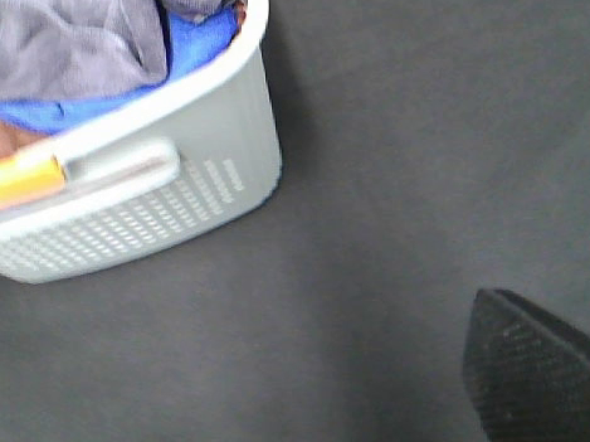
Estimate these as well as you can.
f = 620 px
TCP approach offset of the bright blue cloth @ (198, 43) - 35 centimeters.
